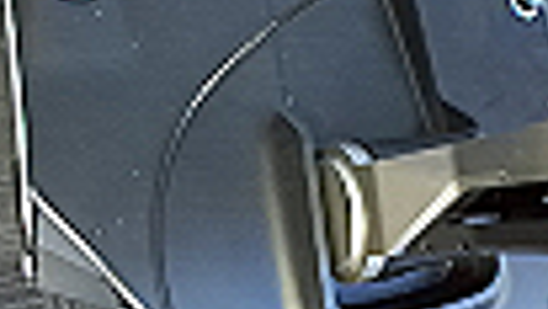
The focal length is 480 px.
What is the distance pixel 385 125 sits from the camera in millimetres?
544

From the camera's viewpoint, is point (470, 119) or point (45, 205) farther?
point (470, 119)

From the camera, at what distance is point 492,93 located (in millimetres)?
584

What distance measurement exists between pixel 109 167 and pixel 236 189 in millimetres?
108

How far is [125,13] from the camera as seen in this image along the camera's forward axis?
0.455 metres

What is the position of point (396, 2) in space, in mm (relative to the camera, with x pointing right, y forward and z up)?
(155, 609, 190)

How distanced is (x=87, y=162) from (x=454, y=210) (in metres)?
0.293

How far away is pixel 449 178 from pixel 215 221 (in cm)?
21.0

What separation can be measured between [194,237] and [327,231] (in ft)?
0.382

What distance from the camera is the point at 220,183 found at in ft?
1.437

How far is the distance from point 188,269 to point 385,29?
381 millimetres

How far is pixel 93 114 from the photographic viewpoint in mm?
421

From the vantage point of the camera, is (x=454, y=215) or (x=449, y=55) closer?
(x=454, y=215)

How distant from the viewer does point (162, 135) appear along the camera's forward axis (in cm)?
43.4

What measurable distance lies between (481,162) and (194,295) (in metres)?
0.257

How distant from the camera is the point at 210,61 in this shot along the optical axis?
0.470 metres

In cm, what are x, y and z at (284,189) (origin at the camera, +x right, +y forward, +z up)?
(1.0, 43.8, -3.2)

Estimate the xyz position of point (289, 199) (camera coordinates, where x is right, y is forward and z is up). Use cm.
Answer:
(1.5, 43.5, -4.2)

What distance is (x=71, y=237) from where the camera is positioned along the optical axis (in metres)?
0.393

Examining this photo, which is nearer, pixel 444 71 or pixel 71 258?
pixel 71 258

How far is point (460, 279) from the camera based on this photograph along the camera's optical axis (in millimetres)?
510
